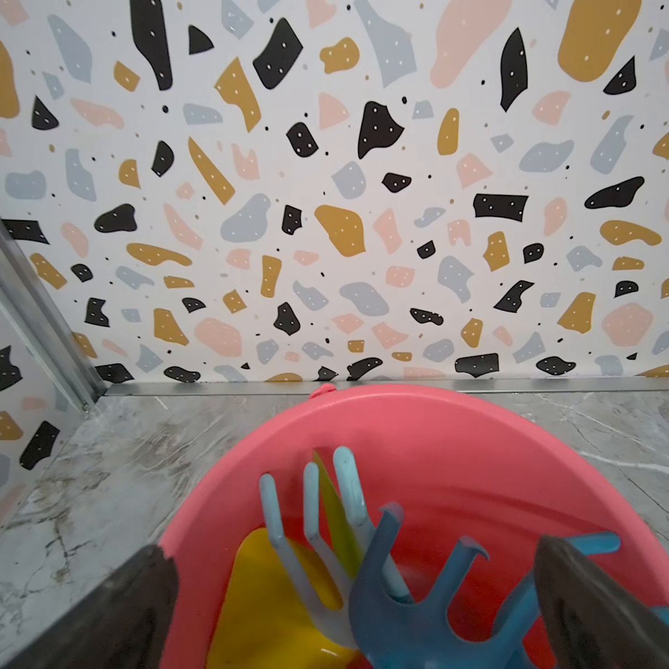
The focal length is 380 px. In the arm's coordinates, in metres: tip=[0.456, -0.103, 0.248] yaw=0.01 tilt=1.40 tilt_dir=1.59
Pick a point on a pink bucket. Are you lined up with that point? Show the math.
Pink bucket: pixel (482, 477)
Going straight down, the gripper lands: below the image
Offset right in the image ≈ 0.070 m
Offset up in the image ≈ 0.085 m
Image right, in the arm's axes = (cos(yaw), sin(yaw)) = (cos(0.01), sin(0.01)) = (1.000, 0.010)
Image up, in the arm's axes = (-sin(yaw), cos(yaw)) = (-0.010, 1.000)
Move = offset right × image right + offset up × image up = 0.070 × (1.000, 0.010) + 0.085 × (-0.010, 1.000) = (0.069, 0.086) m
Target = tip + move = (0.456, -0.103) + (0.069, 0.086) = (0.525, -0.017) m
Distance to move = √(0.069² + 0.086²) = 0.110 m
Lined up (within 0.02 m)? 0.110 ≥ 0.02, so no
